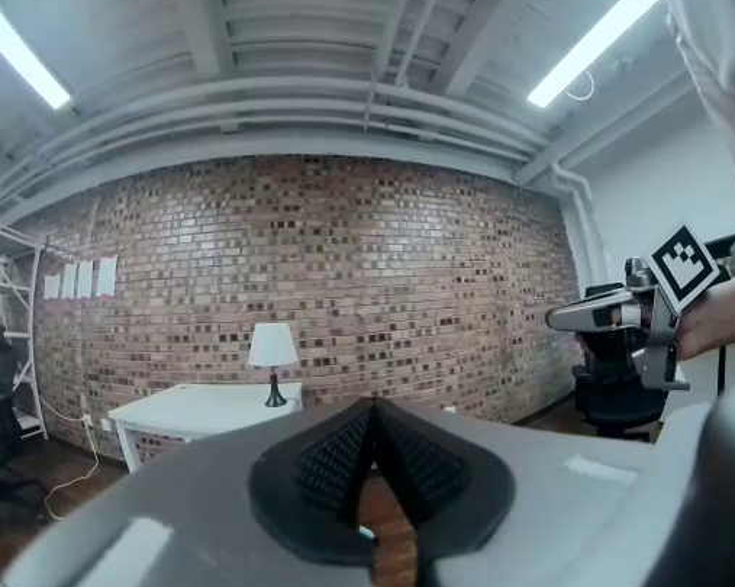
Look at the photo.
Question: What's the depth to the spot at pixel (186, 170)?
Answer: From the lens, the spot at pixel (186, 170) is about 125.6 centimetres away.

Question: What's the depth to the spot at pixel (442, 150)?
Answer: From the lens, the spot at pixel (442, 150) is about 176.9 centimetres away.

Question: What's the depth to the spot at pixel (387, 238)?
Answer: From the lens, the spot at pixel (387, 238) is about 151.4 centimetres away.

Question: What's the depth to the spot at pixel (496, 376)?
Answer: From the lens, the spot at pixel (496, 376) is about 155.5 centimetres away.

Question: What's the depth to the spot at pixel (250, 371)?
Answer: From the lens, the spot at pixel (250, 371) is about 120.1 centimetres away.

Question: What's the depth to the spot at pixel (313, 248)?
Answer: From the lens, the spot at pixel (313, 248) is about 139.0 centimetres away.

